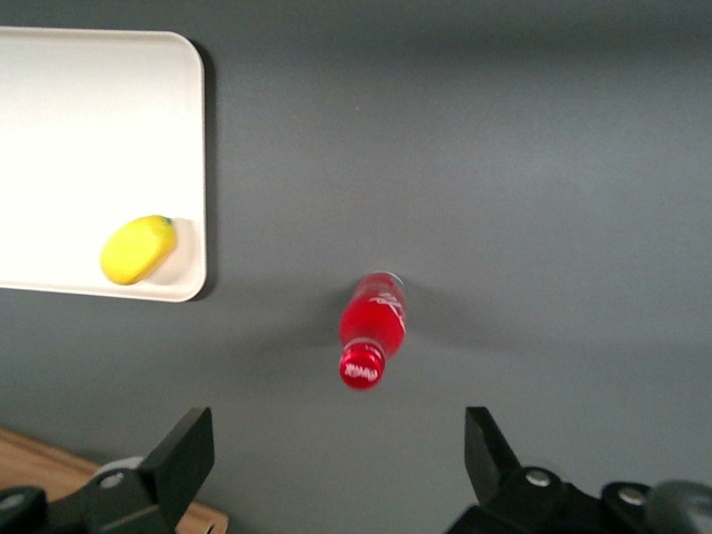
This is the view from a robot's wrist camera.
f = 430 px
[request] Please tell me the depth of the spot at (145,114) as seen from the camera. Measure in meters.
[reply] about 0.431 meters
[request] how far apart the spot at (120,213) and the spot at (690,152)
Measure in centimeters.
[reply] about 56.6 centimeters
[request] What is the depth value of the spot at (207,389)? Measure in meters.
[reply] about 0.483 meters
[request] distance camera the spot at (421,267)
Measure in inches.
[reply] about 17.1 inches
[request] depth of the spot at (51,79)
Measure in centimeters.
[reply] about 43.3 centimeters
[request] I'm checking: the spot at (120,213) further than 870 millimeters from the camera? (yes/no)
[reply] no
